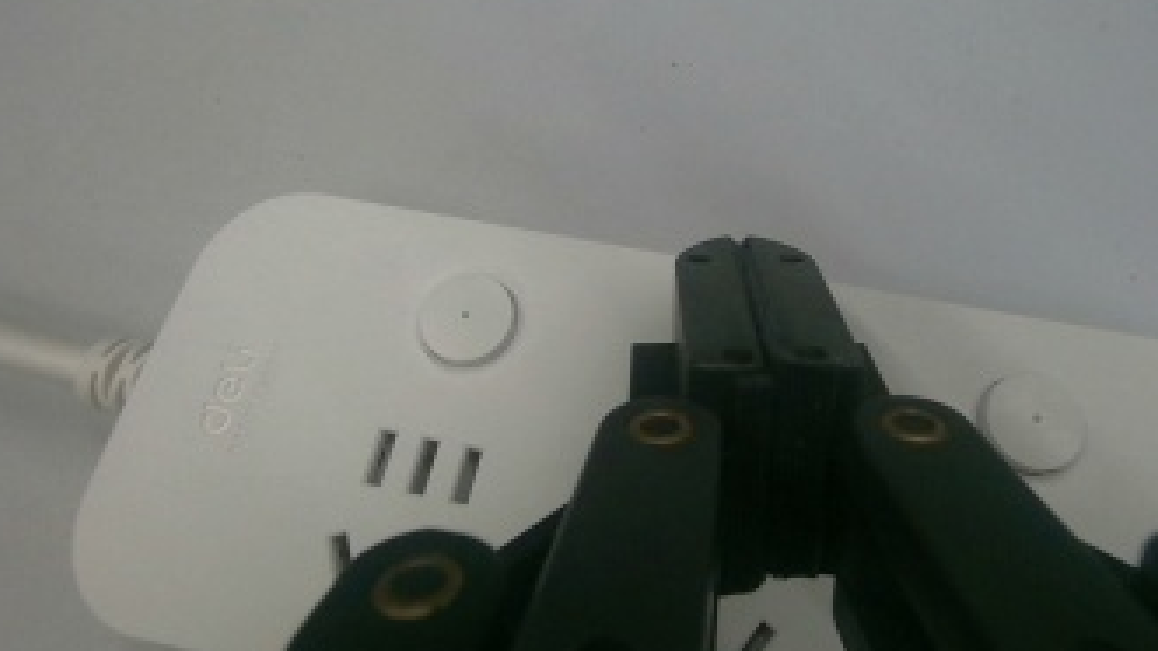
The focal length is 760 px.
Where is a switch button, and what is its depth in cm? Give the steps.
Location: (470, 313)
Opposite edges: (418, 320), (516, 320)
Apparent size = 516 − 418 = 98 px
Physical size ≈ 1.5 cm
Depth = focal length × physical size ÷ apparent size = 760 × 1.5 ÷ 98 = 11.6 cm
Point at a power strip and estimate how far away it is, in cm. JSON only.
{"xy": [313, 414], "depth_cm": 10.9}
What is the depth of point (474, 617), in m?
0.053
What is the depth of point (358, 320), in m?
0.115
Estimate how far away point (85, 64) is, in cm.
17.2
